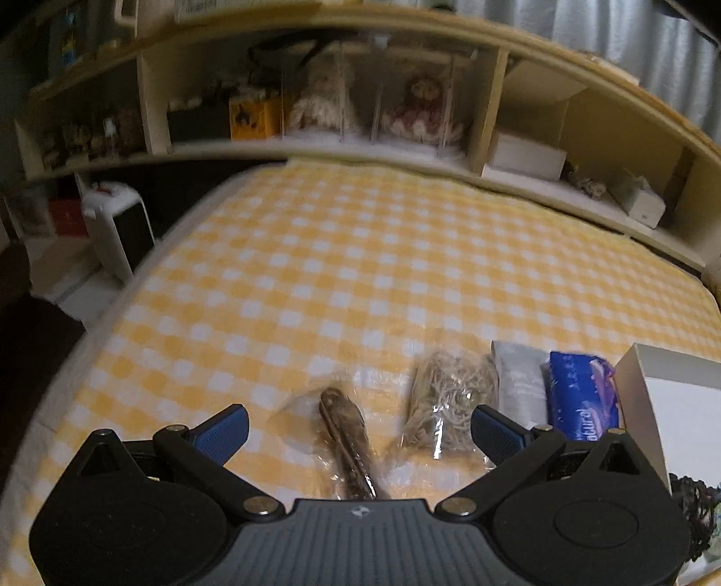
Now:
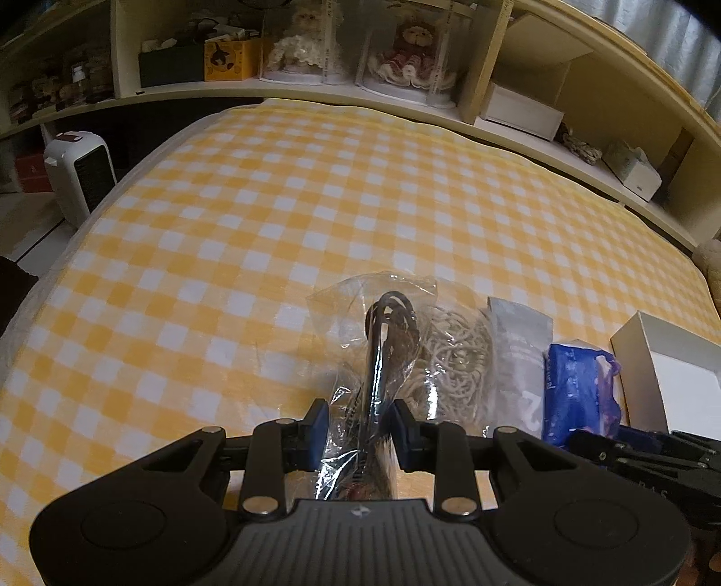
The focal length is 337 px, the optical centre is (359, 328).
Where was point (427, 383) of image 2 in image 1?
[434, 417]
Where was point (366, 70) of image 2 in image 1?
[379, 127]
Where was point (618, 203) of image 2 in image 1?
[623, 236]
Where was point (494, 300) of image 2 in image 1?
[497, 344]
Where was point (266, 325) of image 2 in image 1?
[301, 373]
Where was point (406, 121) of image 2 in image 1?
[418, 176]
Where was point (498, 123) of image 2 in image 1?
[504, 170]
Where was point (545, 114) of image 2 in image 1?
[549, 156]
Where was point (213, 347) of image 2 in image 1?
[256, 392]
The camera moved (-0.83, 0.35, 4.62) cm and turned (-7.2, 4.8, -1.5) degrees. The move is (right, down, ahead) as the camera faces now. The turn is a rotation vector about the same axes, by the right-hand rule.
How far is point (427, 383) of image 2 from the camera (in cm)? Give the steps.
Match in image 1: (434, 417)
Lens distortion: small
With the camera's turn undone = (434, 417) rotated by (7.2, -4.8, 1.5) degrees = (402, 373)
Disparity in x = 402 - 427 = -25 px
Pixels from centre = 402 - 359 = 43 px
Depth = (focal length · move right - pixels from centre · move ahead) / disparity = (337 · (-0.83) - 43 · 4.62) / (-25) = (-279.71 - 198.66) / (-25) = -478.37 / (-25) = 19.1 cm
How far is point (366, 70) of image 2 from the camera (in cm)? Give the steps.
Match in image 1: (379, 127)
Lens distortion: too large to triangulate
Depth by eye ≈ 48.0 cm
